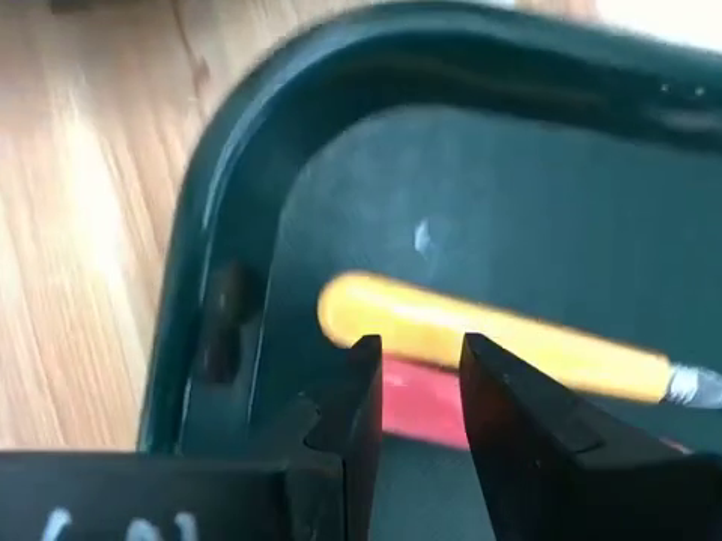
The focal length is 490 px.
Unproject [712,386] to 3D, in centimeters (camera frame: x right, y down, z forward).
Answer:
(10.2, 3.4, 13.7)

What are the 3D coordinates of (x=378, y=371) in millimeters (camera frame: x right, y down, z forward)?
(3, 18, 86)

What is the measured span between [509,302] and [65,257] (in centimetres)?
12.2

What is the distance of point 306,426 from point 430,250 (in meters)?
0.083

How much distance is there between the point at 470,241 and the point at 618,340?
53mm

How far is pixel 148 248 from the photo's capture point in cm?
13.3

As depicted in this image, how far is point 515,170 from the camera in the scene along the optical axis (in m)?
0.142

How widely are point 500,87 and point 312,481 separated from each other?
0.128 metres

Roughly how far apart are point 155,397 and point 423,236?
80mm

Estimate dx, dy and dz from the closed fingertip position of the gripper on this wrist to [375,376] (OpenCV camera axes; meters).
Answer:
(-0.011, -0.001, -0.025)

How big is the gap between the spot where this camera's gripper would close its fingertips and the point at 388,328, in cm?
2.0

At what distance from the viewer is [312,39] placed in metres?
0.121

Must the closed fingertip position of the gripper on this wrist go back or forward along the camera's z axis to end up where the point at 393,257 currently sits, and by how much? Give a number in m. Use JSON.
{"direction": "forward", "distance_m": 0.029}

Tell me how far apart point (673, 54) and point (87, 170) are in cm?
16.4

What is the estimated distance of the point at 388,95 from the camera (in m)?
0.137

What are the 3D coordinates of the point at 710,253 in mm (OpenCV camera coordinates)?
(107, -5, 145)

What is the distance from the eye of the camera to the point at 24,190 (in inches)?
5.19

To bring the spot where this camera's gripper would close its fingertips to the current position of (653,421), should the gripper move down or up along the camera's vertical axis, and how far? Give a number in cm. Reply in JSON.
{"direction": "down", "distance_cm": 2.5}

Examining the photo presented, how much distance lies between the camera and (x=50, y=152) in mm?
133

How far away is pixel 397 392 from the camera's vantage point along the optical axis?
12.6 centimetres

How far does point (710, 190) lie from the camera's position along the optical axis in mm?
147

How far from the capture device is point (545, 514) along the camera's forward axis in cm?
6.4
